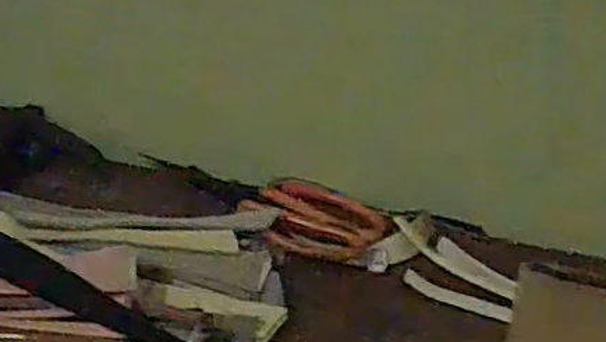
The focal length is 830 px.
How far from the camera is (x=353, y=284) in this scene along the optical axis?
0.56m

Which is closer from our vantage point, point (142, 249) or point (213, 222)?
point (142, 249)

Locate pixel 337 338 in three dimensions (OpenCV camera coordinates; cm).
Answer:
(2.2, 10.6, 53.0)

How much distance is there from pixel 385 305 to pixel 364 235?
0.06m

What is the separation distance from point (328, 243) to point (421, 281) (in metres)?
0.07

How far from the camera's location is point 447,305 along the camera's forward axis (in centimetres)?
56.1

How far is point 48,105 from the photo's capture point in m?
0.70

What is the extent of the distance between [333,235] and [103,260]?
0.550ft

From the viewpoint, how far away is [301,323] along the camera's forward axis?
531 mm

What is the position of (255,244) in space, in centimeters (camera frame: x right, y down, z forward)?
(-3.2, 5.0, 55.5)

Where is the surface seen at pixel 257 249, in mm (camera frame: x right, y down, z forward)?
(-31, 52, 552)

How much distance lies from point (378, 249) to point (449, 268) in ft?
0.16

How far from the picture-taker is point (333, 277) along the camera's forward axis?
1.839ft

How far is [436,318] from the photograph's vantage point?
552mm

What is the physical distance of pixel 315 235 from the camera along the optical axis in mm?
580

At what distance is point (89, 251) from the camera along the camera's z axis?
1.651ft

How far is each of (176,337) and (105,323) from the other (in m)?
0.04

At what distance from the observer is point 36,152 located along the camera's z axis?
2.215 ft

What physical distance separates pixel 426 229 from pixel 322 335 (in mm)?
118

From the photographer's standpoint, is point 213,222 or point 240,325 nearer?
point 240,325
